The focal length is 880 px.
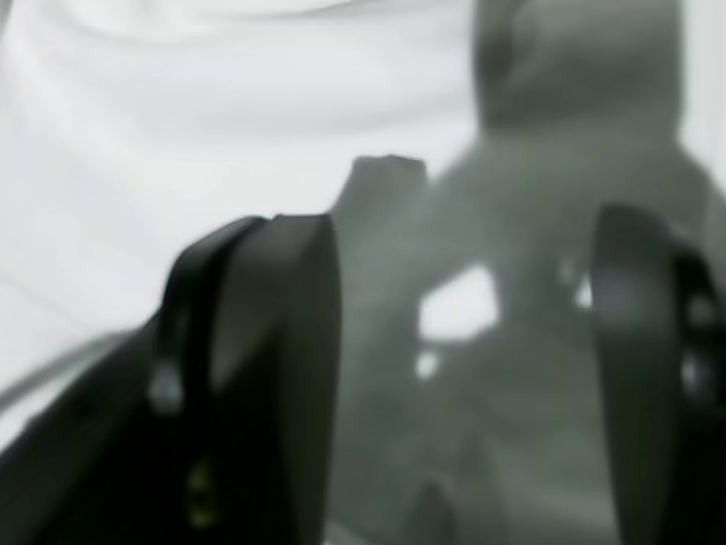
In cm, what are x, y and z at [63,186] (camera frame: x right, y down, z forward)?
(-6.5, -1.9, 20.1)

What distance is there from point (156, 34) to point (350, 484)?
10.8 cm

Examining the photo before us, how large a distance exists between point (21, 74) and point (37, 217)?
0.103 ft

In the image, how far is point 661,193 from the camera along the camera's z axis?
19.0cm

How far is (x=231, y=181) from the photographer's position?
0.644 feet

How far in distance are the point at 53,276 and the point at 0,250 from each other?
0.51 inches

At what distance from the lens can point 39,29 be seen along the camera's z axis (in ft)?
0.66

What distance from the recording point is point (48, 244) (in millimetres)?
200

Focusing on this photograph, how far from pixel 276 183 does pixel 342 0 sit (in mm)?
42

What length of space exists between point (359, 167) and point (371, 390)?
0.162 feet

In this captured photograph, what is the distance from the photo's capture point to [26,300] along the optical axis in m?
0.20

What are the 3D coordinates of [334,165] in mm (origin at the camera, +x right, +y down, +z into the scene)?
(-6, -23, 195)

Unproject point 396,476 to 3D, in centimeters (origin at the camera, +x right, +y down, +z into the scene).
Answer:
(0.8, 4.5, 19.4)

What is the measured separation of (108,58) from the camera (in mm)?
198

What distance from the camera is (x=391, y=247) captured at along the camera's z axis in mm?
194

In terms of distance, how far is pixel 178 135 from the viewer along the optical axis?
0.20 meters

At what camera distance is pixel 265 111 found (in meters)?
0.19
